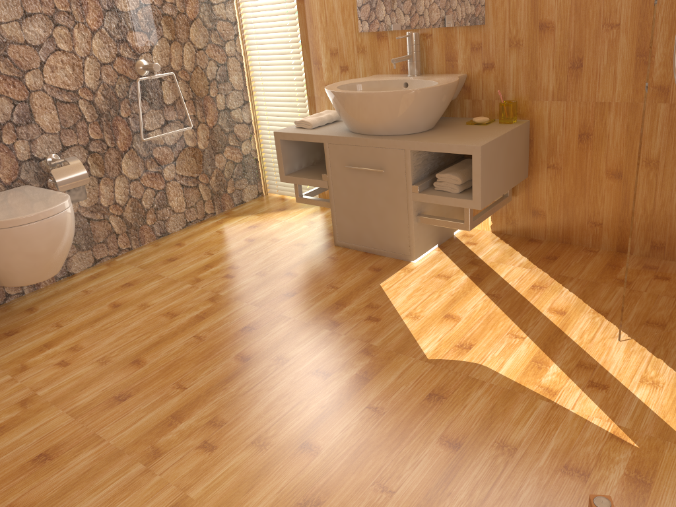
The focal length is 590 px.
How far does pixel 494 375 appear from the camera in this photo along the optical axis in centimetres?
187

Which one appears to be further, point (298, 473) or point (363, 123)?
point (363, 123)

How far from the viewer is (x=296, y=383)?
1.94 metres

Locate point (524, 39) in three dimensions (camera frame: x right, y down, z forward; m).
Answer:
(0.80, -0.92, 2.53)

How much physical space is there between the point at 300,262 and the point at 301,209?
0.80 m

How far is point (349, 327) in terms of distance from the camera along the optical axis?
2232 millimetres

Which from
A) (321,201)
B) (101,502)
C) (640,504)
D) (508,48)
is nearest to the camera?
(640,504)

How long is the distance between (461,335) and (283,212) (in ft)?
5.72

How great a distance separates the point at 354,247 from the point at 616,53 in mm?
1410

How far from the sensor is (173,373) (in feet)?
6.75

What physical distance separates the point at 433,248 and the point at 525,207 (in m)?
0.48

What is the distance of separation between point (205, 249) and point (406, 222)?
3.70 feet

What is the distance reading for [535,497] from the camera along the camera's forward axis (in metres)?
1.41

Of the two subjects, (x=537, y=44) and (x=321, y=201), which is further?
(x=321, y=201)

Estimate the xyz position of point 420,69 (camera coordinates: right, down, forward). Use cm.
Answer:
(41, -91, 288)

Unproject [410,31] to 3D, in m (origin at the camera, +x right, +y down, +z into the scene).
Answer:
(0.35, -1.08, 2.84)

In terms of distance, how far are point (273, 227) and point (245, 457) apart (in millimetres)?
1848

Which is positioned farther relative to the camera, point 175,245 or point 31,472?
point 175,245

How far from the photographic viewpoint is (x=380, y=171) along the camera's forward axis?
2644 millimetres

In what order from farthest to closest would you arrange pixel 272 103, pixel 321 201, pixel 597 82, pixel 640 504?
1. pixel 272 103
2. pixel 321 201
3. pixel 597 82
4. pixel 640 504

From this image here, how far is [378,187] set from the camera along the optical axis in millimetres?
2681

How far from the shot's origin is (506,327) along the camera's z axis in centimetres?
213

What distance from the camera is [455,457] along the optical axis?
1.56m
